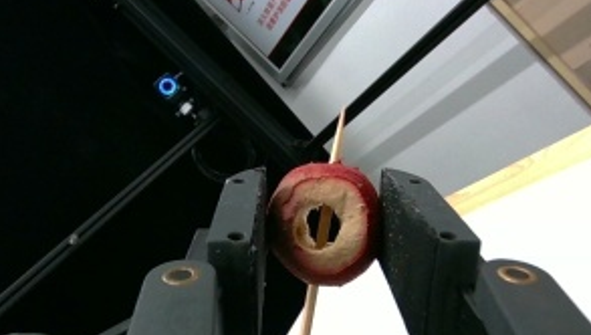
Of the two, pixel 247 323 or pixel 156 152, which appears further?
pixel 156 152

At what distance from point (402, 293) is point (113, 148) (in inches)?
55.75

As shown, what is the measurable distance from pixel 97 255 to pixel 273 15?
1.082 meters

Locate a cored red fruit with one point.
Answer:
(323, 225)

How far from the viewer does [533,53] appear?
1408 mm

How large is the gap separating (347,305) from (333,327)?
0.102ft

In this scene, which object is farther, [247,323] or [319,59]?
[319,59]

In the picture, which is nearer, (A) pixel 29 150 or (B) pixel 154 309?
(B) pixel 154 309

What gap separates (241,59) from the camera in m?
1.580

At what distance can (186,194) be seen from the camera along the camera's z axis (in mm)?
1478

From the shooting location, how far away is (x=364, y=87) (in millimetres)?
1724

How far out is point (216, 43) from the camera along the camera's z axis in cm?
157.9

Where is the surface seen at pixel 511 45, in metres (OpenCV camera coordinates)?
(0.692, -0.391, 1.423)

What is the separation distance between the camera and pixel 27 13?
136.2cm

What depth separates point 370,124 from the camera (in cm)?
181.9

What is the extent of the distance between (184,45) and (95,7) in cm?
34.3

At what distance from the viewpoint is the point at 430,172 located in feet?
5.880

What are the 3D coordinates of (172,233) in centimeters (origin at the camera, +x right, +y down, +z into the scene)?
(-39.5, 21.1, 139.5)
